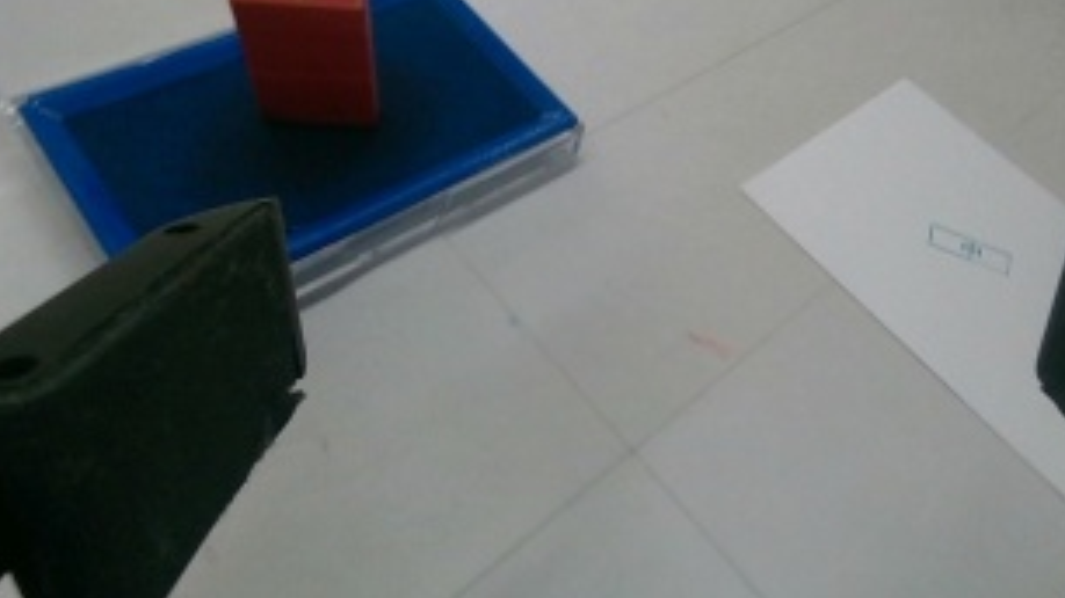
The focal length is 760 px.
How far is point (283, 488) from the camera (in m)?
0.180
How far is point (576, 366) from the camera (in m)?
0.212
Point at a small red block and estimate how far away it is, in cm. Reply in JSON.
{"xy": [304, 22], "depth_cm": 19.2}
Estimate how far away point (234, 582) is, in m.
0.168
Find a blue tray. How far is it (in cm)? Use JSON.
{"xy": [161, 144], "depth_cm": 20.7}
